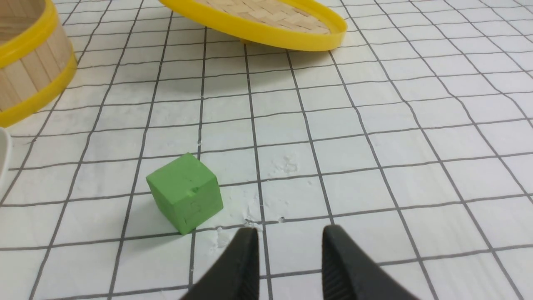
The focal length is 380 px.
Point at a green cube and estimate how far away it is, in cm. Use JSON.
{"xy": [184, 182], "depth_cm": 24.4}
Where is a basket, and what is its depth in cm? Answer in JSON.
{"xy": [38, 58], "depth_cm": 35.6}
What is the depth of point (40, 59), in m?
0.359
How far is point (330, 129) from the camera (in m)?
0.331
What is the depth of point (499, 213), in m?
0.258
